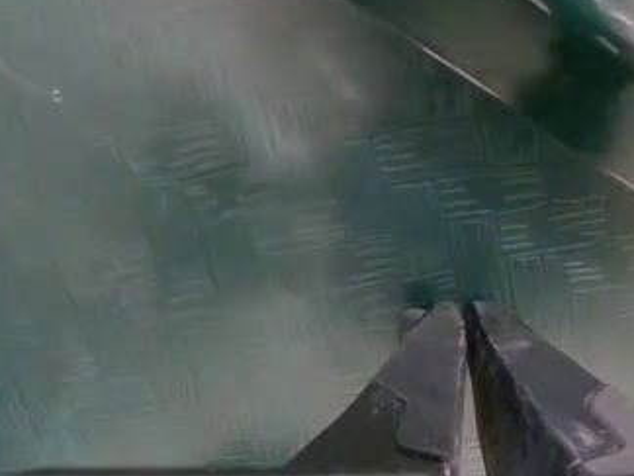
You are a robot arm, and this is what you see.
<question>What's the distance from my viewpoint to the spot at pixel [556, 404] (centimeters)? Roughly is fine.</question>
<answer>Looks like 7 cm.</answer>
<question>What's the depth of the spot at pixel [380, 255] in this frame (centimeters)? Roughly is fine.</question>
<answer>Estimated at 10 cm.</answer>
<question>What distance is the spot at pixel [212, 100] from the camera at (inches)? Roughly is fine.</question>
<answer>Looks like 4 in.</answer>
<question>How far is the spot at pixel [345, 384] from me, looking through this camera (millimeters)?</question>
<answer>108 mm or so.</answer>
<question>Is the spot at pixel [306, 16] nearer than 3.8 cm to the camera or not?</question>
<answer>no</answer>
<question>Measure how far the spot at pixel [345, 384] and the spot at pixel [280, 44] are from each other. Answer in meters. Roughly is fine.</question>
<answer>Best guess: 0.06 m.</answer>
